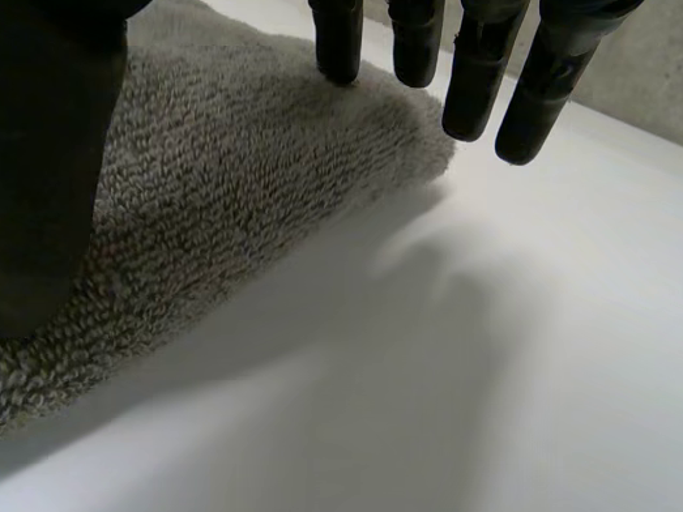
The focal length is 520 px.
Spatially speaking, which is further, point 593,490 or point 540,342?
point 540,342

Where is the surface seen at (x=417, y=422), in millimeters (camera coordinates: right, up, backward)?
(35, -77, -237)

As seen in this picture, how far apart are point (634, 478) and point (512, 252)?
151mm

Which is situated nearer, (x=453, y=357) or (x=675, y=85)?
(x=453, y=357)

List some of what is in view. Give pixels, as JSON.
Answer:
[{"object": "towel", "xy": [229, 158]}]

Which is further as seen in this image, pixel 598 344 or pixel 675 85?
pixel 675 85

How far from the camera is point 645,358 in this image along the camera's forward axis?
299 mm

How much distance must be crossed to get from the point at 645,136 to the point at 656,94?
0.046 m

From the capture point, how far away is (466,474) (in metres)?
0.225

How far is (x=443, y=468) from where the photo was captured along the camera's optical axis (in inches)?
8.88

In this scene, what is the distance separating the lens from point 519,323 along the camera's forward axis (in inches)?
11.70

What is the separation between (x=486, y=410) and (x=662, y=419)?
0.319 feet

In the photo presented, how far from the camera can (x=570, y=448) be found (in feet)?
0.805

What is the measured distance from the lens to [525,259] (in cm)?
34.3

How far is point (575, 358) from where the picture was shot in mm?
287

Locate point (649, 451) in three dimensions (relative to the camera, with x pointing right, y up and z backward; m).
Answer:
(0.150, -0.095, -0.253)

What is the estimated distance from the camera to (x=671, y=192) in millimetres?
466

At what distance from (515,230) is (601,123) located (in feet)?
0.903
